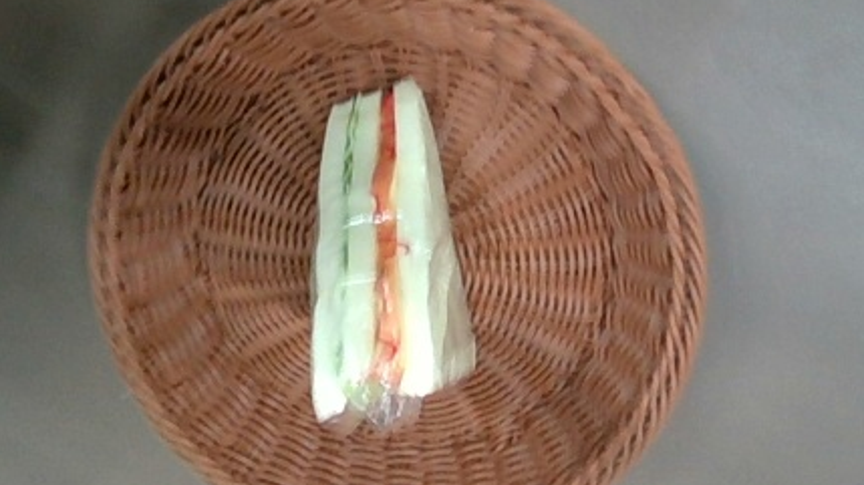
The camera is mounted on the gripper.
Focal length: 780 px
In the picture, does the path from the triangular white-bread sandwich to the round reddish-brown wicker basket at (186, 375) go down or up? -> Down
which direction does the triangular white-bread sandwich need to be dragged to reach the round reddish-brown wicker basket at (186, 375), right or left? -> Left
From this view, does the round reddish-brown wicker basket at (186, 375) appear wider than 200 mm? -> Yes
